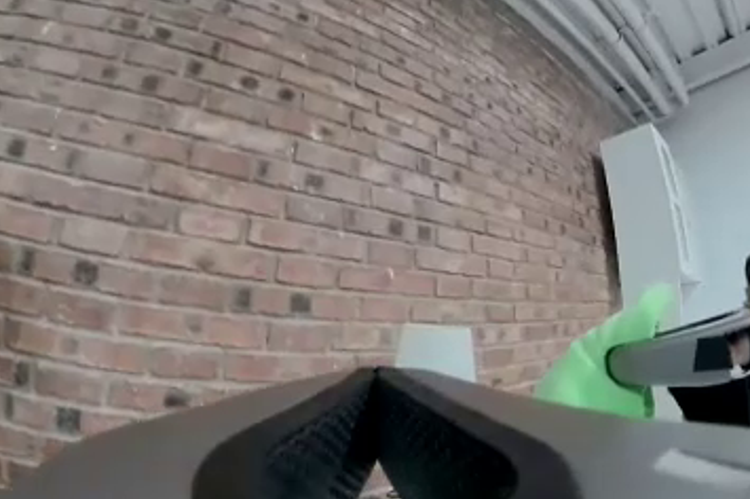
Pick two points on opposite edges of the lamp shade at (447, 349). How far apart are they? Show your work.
Actual size ≈ 12.8 cm
Edges: (397, 339), (476, 355)
Size in the image = sqrt((476 - 397)^2 + (355 - 339)^2) = 81 px
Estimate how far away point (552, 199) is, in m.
1.12
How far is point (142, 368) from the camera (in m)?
0.41
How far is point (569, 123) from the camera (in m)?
1.39
